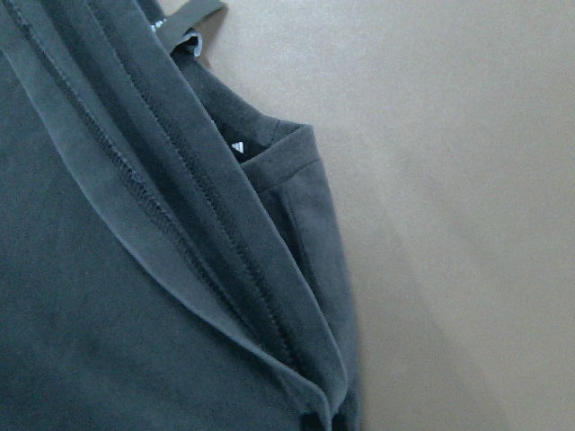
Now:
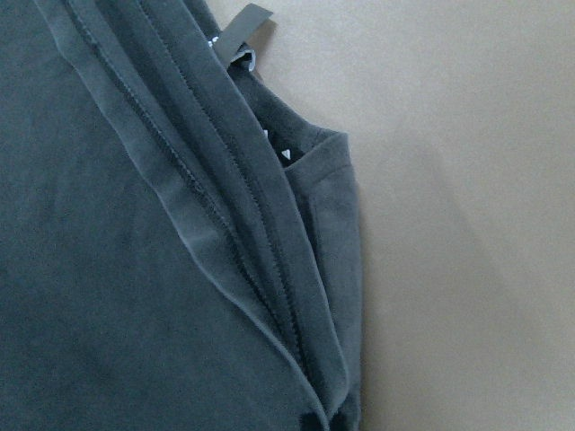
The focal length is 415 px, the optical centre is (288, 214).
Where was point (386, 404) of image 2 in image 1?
out of view
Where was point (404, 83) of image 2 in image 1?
[419, 97]
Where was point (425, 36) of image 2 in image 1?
[441, 46]
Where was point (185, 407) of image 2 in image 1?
out of view
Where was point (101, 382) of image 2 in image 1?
out of view
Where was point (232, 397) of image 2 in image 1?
out of view
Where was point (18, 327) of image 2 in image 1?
out of view
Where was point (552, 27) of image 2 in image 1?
out of view
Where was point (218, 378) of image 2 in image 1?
out of view
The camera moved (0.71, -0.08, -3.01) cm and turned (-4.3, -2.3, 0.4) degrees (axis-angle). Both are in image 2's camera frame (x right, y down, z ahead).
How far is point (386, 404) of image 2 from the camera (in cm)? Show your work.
Match in image 1: out of view, so can't triangulate
Estimated depth ≈ 20.2 cm
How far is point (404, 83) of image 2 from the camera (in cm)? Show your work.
Match in image 1: (419, 97)
Lens distortion: small
With the camera's turn undone = (419, 97) rotated by (4.3, 2.3, -0.4) degrees = (440, 60)
Parallax in x = 440 − 404 = 36 px
Pixels from centre = 440 − 288 = 152 px
Depth = (focal length × move right − pixels from centre × move ahead) / parallax = (415 × 0.71 − 152 × (-3.01)) / 36 = (294.65 − (-457.52)) / 36 = 752.17 / 36 = 20.9 cm
